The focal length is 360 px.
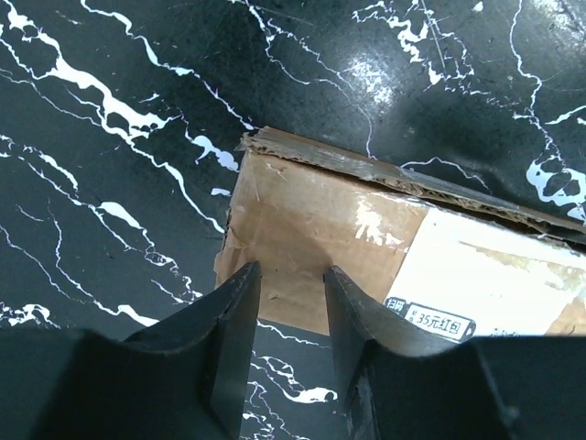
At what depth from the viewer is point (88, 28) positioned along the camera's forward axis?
0.595 ft

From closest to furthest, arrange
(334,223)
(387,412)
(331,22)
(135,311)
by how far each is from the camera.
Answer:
(387,412) < (334,223) < (331,22) < (135,311)

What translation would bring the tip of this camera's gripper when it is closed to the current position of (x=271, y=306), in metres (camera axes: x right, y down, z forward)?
(-0.008, 0.017, 0.008)

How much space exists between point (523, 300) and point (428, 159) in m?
0.090

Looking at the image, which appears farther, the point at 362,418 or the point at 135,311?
the point at 135,311

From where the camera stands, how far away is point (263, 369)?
26.1 cm

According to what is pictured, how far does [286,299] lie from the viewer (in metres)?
0.155

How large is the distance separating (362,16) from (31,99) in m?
0.183

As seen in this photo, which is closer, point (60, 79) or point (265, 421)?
point (60, 79)

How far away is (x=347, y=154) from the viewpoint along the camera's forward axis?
201mm

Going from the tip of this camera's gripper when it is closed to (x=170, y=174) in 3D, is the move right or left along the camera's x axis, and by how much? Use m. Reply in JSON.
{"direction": "left", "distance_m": 0.071}

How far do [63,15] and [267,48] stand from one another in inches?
4.11

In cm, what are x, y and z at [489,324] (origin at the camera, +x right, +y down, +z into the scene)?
(8.7, 4.5, 15.7)

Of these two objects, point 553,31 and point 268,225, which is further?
point 553,31

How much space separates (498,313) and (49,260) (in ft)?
0.853

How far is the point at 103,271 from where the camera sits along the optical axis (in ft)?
0.763

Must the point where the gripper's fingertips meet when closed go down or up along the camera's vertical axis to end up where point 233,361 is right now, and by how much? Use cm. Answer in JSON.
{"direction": "down", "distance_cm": 2.0}

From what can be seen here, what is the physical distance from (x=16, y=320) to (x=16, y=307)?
11 millimetres

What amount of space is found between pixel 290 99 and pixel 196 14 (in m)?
0.063

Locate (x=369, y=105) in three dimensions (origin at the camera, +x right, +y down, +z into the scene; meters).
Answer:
(0.041, -0.064, 0.194)

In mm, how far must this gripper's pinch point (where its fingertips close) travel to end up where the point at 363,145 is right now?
92

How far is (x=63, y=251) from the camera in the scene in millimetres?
227

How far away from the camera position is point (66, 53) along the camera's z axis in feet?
0.609

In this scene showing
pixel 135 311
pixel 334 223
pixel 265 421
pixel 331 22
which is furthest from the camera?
pixel 265 421

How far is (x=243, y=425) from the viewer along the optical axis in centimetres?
28.2

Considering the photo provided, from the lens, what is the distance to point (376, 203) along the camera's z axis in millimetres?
138

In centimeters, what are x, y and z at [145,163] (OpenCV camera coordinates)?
(-8.7, -3.5, 20.7)
